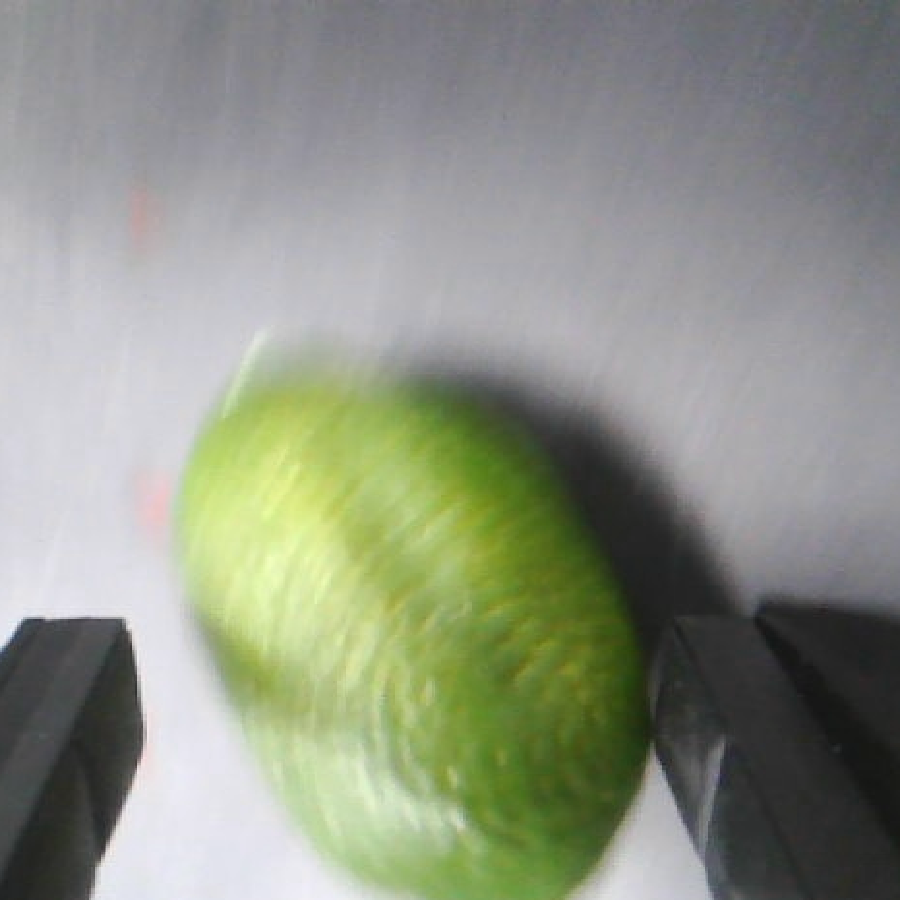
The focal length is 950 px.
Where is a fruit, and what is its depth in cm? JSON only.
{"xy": [405, 599], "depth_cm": 11.0}
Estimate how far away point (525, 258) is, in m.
0.124
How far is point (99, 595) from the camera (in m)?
0.173
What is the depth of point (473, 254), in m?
0.128
